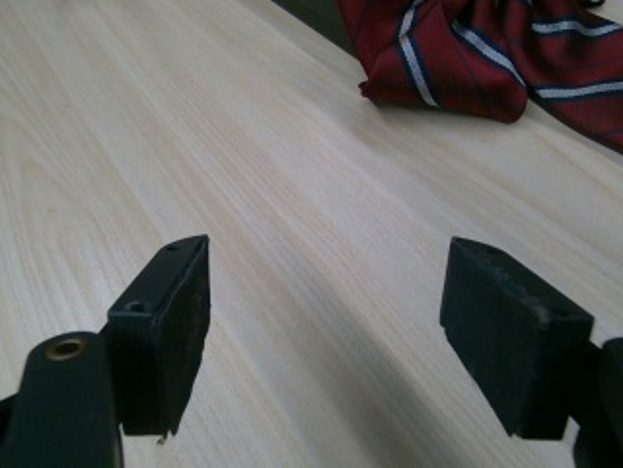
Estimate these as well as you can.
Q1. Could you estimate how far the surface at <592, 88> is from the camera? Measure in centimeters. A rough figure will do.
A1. 17 centimeters

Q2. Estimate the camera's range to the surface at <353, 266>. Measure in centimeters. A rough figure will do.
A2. 16 centimeters

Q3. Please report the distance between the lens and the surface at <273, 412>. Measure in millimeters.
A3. 140 millimeters

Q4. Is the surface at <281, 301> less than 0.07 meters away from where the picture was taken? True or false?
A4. false

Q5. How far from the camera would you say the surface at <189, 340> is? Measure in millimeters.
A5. 85 millimeters

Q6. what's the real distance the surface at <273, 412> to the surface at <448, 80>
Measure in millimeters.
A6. 138 millimeters

